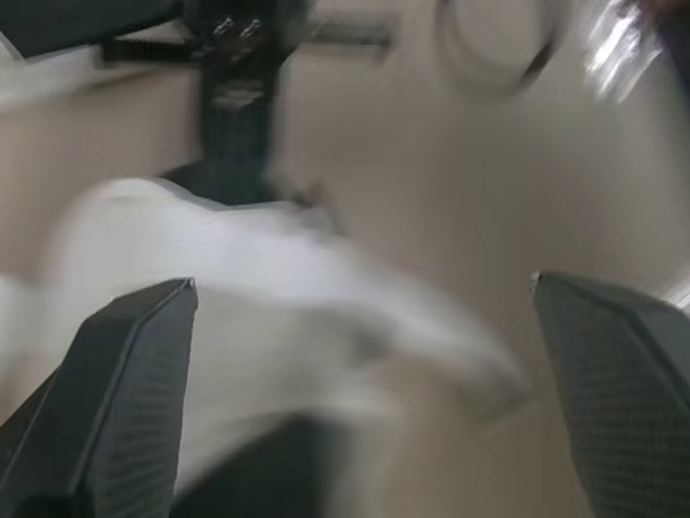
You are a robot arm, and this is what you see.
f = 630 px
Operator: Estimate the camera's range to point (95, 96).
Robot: about 12.4 inches
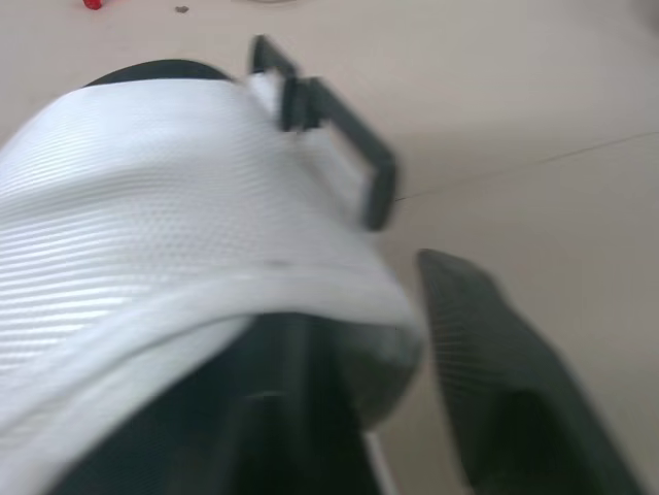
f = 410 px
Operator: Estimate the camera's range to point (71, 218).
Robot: about 3.0 inches
